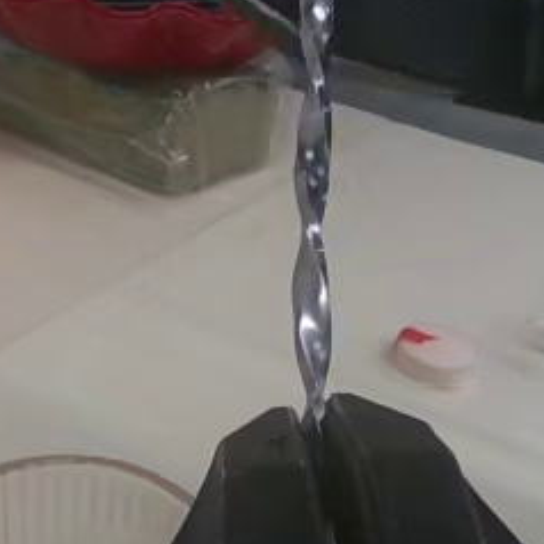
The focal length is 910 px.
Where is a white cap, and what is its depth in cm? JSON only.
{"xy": [433, 355], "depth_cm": 41.7}
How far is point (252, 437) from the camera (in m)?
0.082
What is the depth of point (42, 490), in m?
0.207
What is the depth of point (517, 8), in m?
0.158
